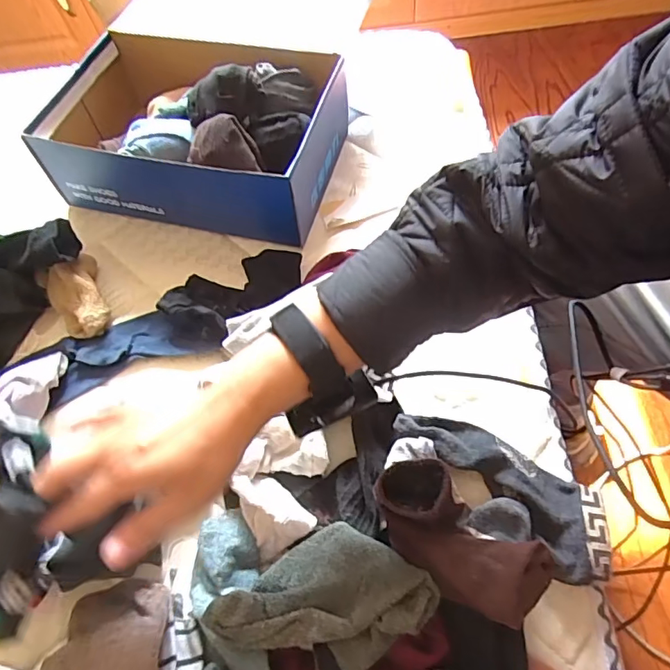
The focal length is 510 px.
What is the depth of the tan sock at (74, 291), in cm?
54.7
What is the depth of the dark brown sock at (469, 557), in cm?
39.7
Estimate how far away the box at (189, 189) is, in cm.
61.1
